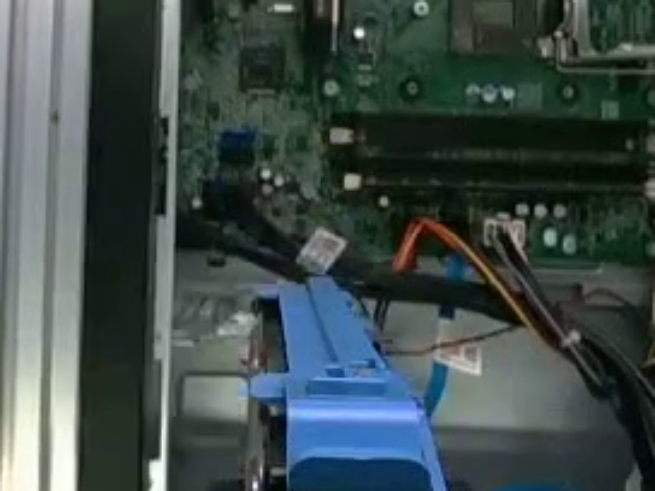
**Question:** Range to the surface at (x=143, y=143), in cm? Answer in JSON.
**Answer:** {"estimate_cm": 29.2}

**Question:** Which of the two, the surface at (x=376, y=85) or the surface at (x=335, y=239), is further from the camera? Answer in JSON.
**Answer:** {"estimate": "surface at (x=376, y=85)"}

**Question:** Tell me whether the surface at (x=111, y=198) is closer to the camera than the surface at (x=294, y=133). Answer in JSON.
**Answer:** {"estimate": true}

